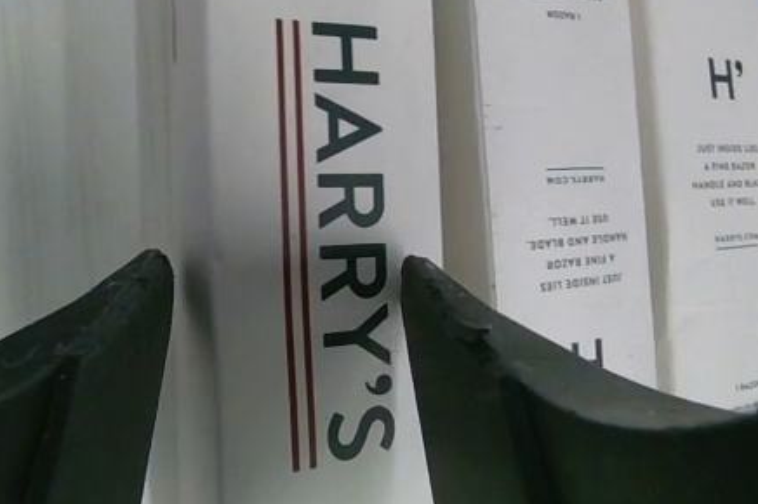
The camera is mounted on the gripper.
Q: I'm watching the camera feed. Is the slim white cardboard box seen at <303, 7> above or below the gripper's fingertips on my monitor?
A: Above.
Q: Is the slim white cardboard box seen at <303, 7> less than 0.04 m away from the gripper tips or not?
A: No.
